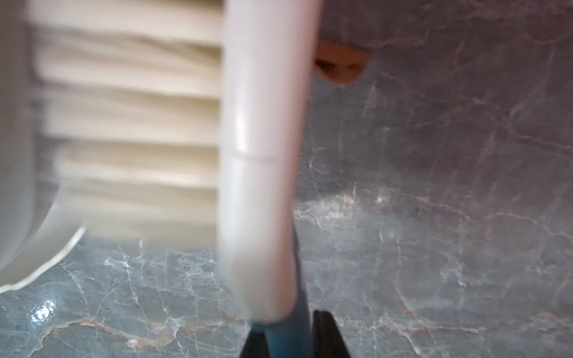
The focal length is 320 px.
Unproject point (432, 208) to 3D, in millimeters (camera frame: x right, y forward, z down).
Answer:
(59, 130, 11)

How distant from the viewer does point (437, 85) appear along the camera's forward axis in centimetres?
11.1

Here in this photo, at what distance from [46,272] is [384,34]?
0.181 m

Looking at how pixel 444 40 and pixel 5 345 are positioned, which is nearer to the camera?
pixel 444 40

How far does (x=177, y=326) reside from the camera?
166mm

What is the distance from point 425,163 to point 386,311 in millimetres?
69

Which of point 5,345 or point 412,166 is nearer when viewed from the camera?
point 412,166

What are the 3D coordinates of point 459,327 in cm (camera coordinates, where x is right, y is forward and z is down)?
(8.1, 15.2, 6.4)

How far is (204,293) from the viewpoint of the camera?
15.6cm

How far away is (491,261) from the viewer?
0.450ft

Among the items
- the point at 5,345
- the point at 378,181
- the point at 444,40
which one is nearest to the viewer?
the point at 444,40

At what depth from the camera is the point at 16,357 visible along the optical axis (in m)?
0.185

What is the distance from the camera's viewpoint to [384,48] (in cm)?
10.7

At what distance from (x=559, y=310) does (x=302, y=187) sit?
126 millimetres

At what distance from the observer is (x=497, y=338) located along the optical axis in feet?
0.503

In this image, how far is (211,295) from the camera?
6.16 inches

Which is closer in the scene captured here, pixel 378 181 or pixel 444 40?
pixel 444 40

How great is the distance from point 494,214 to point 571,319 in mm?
65

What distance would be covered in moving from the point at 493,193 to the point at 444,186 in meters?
0.019

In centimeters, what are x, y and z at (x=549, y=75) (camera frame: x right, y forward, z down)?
(9.1, 10.6, -3.4)

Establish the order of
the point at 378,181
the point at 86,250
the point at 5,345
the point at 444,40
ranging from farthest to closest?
the point at 5,345 → the point at 86,250 → the point at 378,181 → the point at 444,40

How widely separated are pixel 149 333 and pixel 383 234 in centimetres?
12.7

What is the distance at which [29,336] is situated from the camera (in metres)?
0.178
